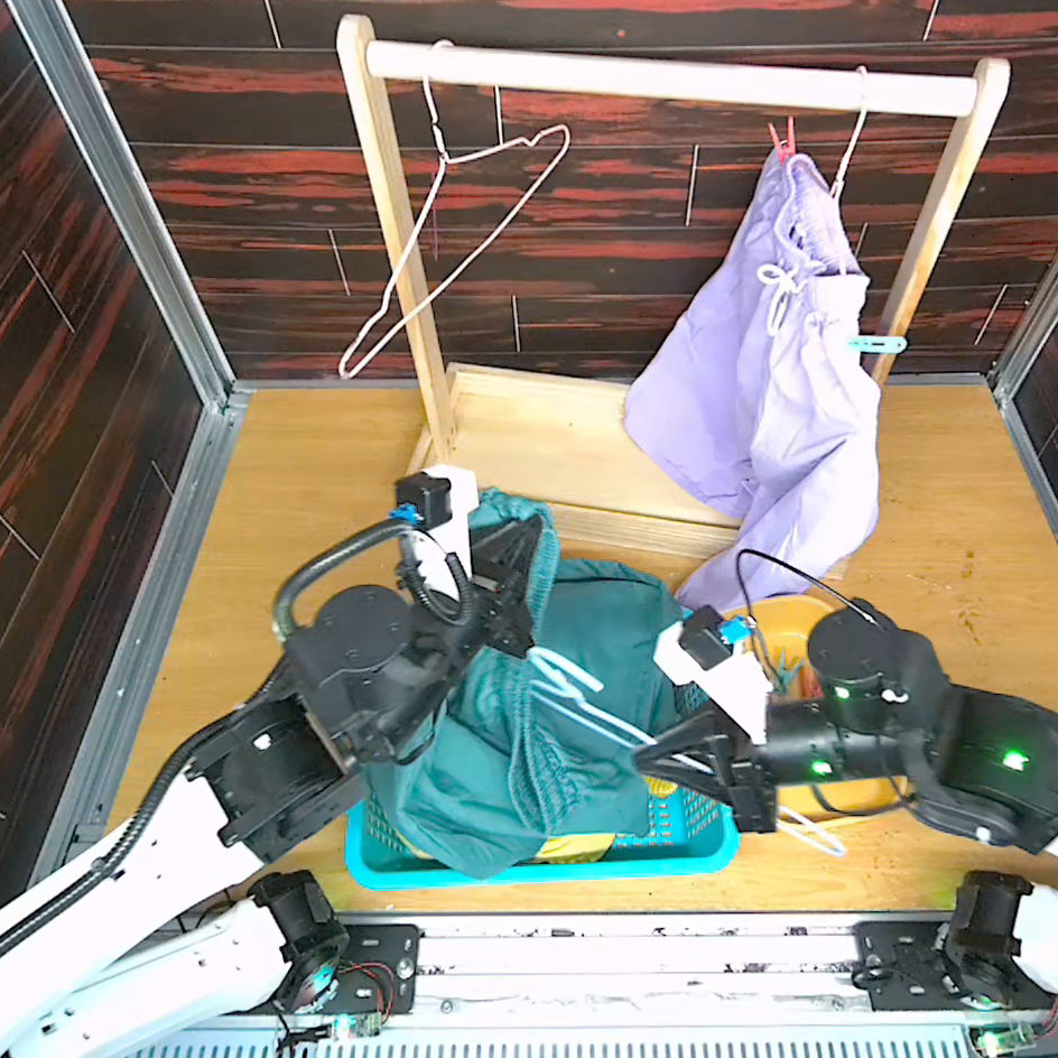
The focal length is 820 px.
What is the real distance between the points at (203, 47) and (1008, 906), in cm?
109.8
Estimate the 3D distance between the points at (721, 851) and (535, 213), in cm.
73.9
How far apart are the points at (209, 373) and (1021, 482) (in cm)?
116.9
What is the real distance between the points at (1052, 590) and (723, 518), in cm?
41.0
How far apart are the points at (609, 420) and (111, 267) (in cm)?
65.5
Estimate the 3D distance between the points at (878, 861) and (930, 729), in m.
0.402
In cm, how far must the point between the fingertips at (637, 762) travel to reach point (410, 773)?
17.4
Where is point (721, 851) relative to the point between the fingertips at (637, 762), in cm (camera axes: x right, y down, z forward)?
8.2, 11.6, 10.3
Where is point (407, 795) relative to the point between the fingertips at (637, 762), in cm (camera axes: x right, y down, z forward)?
-17.5, 2.8, 0.8
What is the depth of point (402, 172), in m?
0.819
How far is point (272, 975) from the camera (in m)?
0.618
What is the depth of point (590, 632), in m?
0.835
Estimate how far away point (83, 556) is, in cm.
93.8
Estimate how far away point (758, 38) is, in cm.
85.3
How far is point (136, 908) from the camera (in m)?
0.443
